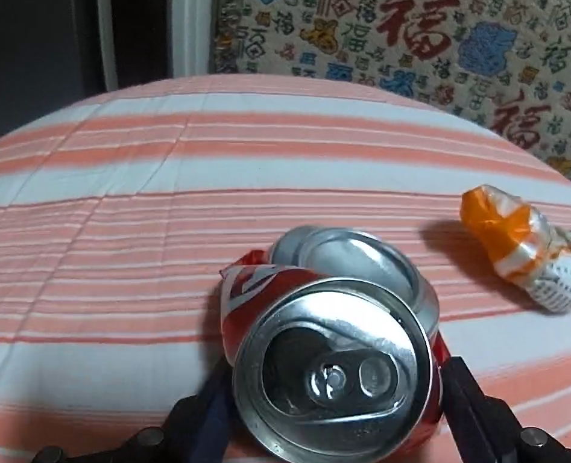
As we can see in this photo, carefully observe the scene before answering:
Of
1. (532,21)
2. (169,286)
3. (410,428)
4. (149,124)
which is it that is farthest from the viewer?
(532,21)

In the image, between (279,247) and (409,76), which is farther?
(409,76)

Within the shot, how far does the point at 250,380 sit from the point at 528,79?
640 millimetres

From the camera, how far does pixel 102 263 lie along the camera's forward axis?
0.483ft

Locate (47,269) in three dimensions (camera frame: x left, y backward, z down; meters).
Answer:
(0.108, -0.142, 0.014)

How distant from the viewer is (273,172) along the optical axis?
0.648 feet

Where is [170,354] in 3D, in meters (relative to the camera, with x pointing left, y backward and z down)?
(0.042, -0.123, 0.043)

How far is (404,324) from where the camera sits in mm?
94

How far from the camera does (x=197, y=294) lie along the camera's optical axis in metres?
0.14

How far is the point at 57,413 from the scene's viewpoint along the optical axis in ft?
0.33

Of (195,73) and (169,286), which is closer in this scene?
(169,286)

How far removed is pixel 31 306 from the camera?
129 mm

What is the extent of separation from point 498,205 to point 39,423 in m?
0.20

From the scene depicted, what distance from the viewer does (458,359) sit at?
0.10m

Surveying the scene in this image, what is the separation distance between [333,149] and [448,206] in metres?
0.08

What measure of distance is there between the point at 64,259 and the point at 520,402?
0.20m

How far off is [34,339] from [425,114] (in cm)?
29.1

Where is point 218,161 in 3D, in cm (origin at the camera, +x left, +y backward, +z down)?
(3.7, -20.0, -3.9)

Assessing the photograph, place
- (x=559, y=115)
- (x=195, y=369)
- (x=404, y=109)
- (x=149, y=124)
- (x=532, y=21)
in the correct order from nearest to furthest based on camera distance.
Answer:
(x=195, y=369) → (x=149, y=124) → (x=404, y=109) → (x=532, y=21) → (x=559, y=115)

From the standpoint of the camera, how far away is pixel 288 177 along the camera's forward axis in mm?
196

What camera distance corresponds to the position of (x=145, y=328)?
0.13 meters

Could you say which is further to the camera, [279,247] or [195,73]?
[195,73]

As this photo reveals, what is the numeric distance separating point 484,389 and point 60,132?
0.923 ft
